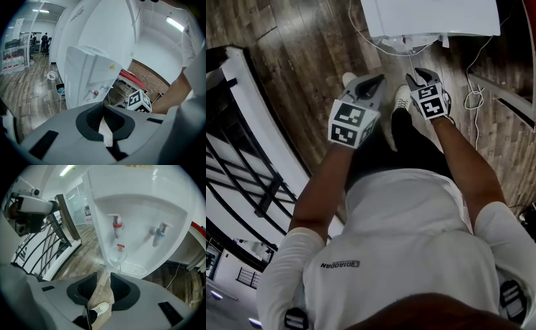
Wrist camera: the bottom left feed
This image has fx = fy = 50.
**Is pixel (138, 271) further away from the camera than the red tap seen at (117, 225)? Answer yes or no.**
Yes

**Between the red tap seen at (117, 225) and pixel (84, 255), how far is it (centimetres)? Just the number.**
98.2

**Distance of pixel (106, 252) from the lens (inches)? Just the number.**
10.9

